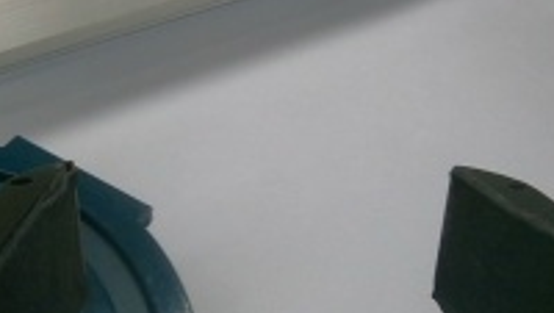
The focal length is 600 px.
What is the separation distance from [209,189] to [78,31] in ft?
0.346

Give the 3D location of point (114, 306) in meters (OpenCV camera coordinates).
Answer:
(-0.044, 0.041, 0.158)

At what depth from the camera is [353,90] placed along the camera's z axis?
331 millimetres

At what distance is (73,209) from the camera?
100 mm

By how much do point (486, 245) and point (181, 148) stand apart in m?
0.200

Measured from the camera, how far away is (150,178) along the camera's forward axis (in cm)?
26.6

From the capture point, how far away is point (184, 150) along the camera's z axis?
0.920 ft

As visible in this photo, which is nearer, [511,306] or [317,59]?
[511,306]

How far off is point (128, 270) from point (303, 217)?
0.120m

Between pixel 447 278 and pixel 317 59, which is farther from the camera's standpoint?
pixel 317 59

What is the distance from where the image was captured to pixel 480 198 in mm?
101

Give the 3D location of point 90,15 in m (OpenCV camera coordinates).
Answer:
(-0.095, -0.071, 0.304)

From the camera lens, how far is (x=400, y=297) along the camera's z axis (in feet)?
0.841

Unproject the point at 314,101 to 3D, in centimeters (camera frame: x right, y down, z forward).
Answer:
(1.8, -2.8, 32.0)

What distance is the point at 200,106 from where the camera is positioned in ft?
0.984

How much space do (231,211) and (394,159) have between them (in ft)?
0.299

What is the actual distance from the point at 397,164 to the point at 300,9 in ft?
0.384

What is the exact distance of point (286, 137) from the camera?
0.985 ft

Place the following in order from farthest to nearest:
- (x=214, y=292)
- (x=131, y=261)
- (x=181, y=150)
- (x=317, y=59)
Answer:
(x=317, y=59) > (x=181, y=150) > (x=214, y=292) > (x=131, y=261)

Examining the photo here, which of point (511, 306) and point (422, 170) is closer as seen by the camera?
point (511, 306)

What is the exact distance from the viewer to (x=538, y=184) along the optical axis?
317mm

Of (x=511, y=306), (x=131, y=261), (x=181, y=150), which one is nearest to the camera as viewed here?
(x=511, y=306)

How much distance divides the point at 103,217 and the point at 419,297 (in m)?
0.148
